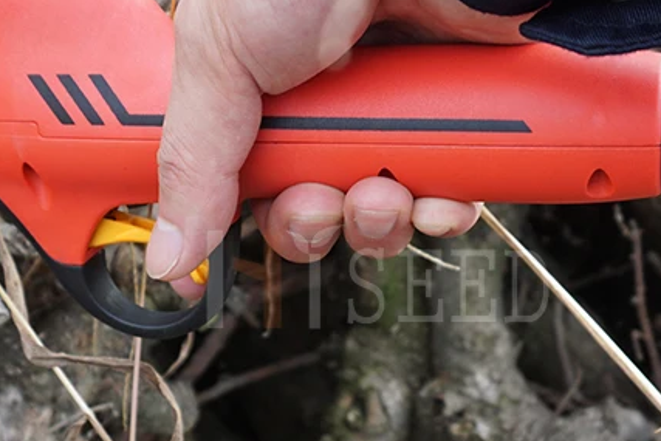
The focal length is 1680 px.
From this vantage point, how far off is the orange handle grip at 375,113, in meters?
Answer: 0.443 m or so.
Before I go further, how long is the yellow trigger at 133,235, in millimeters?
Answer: 33 mm, roughly.
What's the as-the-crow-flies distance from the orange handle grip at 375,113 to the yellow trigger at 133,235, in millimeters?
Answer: Best guess: 84 mm.
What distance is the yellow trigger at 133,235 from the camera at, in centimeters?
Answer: It's about 48.1 cm away.
